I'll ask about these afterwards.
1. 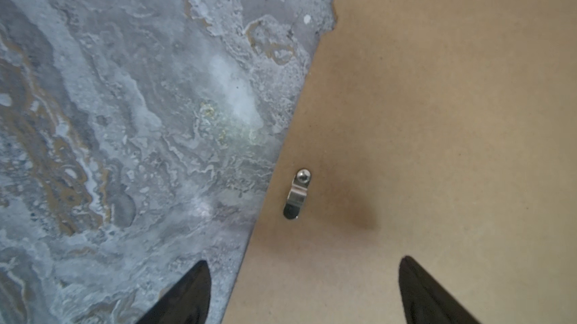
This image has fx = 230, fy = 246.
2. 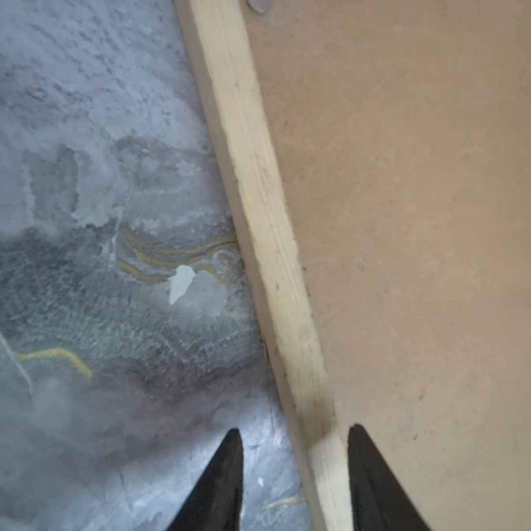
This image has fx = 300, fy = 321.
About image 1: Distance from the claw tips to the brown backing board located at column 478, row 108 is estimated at 10.7 cm.
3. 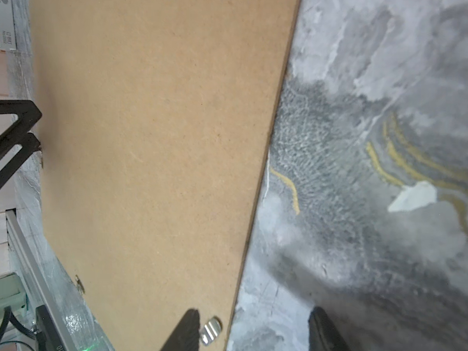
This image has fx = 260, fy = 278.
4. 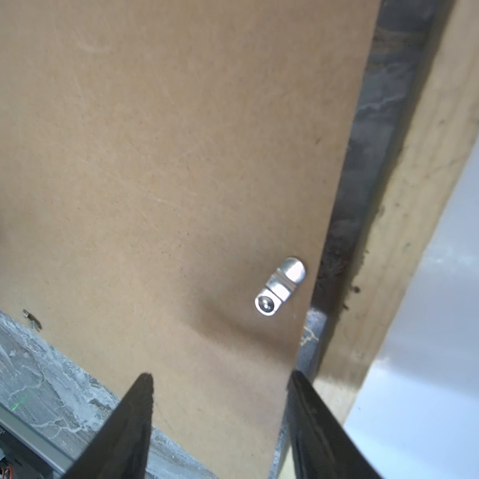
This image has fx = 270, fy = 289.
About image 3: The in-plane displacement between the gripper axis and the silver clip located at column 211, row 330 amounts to 2.1 cm to the left and 4.2 cm down.
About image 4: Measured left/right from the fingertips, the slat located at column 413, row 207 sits 5.3 cm to the right.
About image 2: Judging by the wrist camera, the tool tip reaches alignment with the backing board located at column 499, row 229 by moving up.
